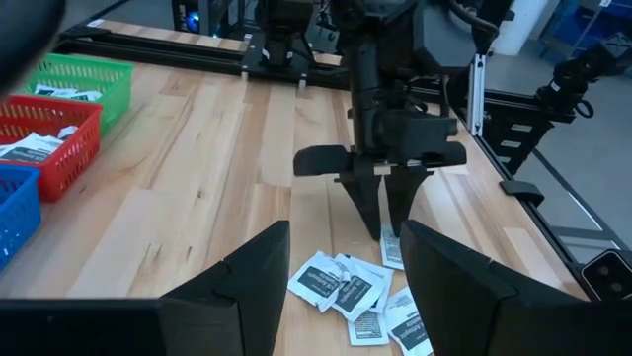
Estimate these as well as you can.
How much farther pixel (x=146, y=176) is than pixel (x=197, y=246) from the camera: 6.0 centimeters.
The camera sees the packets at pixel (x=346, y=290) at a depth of 29.2 centimeters.
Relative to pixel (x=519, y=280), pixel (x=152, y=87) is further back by 44.9 centimeters.
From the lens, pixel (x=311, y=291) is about 28.8 centimeters away.
